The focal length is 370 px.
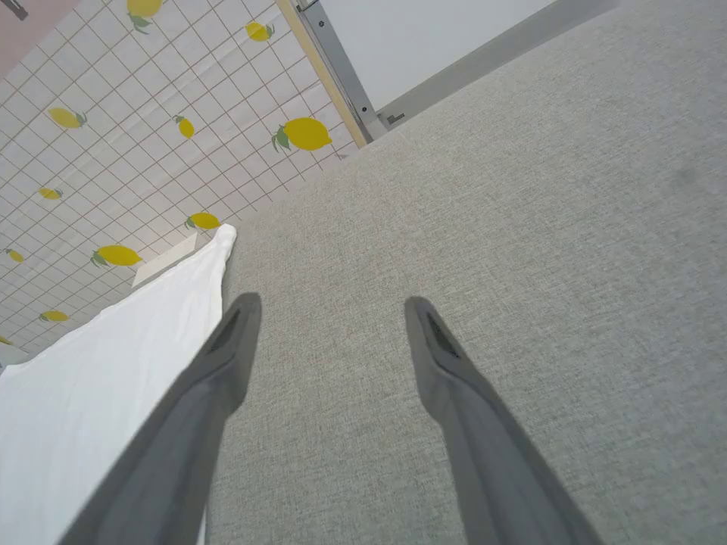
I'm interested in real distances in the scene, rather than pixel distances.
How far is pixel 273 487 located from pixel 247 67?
74.6 cm

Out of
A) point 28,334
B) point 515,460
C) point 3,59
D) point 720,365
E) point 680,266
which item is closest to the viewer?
point 515,460

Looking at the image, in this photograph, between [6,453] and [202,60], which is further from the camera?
[202,60]

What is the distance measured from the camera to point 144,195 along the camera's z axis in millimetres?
827

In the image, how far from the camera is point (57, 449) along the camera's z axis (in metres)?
0.27

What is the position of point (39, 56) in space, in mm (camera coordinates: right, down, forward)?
(-591, -398, 596)

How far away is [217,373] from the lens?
79mm

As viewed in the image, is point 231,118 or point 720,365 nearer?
point 720,365

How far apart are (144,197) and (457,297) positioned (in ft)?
2.87

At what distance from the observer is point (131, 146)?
2.445ft

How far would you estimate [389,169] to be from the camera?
0.992 feet

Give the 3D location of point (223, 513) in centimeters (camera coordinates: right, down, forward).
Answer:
(-6.9, 12.0, 17.7)

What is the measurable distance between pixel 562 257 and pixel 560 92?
0.492ft

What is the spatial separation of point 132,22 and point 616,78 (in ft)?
2.43

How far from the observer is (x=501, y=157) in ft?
0.82

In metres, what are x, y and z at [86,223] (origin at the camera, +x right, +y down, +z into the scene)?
(-0.683, -0.121, 0.843)

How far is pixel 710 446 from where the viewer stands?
12.5 cm

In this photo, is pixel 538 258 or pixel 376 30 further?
pixel 376 30

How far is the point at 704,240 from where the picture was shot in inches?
6.70

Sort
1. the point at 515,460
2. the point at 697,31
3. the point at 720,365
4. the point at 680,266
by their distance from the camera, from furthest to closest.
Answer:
the point at 697,31
the point at 680,266
the point at 720,365
the point at 515,460

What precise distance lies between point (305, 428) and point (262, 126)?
28.89 inches

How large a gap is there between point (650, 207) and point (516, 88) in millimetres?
157

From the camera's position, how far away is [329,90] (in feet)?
2.49
